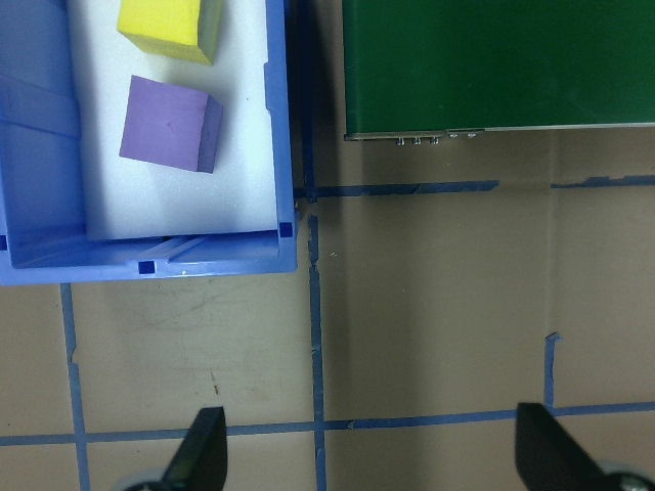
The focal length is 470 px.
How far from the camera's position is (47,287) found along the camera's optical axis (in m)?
0.459

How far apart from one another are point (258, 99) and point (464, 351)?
31.5 centimetres

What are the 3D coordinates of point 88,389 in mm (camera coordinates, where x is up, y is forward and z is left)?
(-143, 473, 243)

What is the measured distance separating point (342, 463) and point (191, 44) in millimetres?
417

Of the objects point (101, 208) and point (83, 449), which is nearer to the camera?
point (101, 208)

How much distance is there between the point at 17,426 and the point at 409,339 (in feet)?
1.328

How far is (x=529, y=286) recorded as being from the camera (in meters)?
0.474

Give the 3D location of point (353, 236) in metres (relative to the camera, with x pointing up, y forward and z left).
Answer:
(0.009, 0.462, -0.022)

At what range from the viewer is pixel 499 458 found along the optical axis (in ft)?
1.628

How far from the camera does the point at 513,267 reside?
47.2cm

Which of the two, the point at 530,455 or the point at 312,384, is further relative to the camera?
the point at 312,384

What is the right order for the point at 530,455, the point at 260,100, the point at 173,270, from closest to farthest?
the point at 530,455
the point at 173,270
the point at 260,100

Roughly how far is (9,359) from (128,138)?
0.278 meters

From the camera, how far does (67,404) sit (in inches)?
18.66

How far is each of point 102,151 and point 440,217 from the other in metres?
0.315

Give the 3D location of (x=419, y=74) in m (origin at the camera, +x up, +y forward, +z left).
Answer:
(0.137, 0.377, -0.070)

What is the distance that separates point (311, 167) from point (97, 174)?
0.623ft

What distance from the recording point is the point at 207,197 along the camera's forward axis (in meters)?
0.421

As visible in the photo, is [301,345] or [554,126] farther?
[301,345]

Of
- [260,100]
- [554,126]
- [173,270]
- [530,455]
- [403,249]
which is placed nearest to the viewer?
[530,455]

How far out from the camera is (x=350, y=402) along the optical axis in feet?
1.586

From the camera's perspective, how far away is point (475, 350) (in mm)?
481

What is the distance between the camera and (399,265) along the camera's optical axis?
18.40 inches
